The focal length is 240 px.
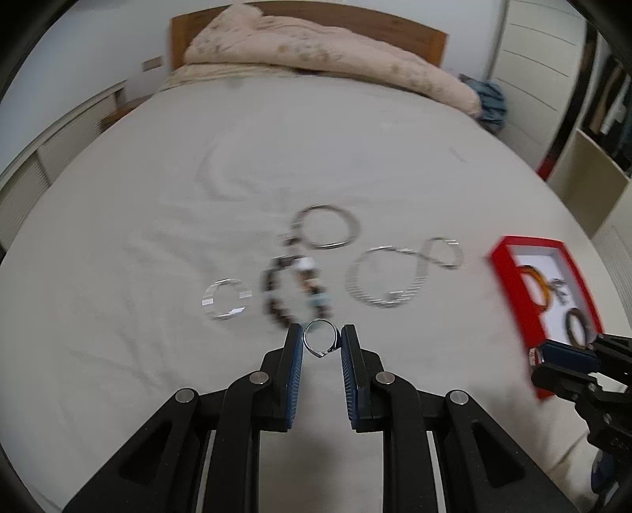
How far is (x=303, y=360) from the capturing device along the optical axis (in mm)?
176

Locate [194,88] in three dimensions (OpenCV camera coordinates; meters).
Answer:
(-0.556, -0.792, 0.745)

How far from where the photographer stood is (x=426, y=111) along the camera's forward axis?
73.6 cm

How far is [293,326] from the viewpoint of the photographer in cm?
11.7

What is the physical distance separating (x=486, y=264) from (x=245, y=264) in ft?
0.943

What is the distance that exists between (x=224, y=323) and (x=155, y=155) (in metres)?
0.397

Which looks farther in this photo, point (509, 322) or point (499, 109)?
point (499, 109)

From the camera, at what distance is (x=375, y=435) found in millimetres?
144

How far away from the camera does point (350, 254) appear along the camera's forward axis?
24.4 centimetres

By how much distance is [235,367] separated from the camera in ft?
0.542

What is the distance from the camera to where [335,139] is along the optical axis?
41.8 cm

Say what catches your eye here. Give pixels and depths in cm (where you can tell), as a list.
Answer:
- brown beaded bracelet (277, 308)
- twisted silver hoop (226, 299)
- folded beige duvet (316, 59): 83.6 cm
- silver chain necklace (399, 272)
- setting (319, 354)
- silver bangle (328, 227)

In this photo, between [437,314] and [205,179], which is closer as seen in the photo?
[437,314]

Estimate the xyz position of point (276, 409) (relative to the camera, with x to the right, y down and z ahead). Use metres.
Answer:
(-0.015, 0.046, 0.069)

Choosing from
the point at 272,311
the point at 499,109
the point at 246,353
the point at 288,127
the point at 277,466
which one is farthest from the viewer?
the point at 499,109

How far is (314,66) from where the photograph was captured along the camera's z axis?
2.864 ft

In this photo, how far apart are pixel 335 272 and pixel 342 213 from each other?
0.286 ft

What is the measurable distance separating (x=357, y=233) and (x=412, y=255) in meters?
0.066
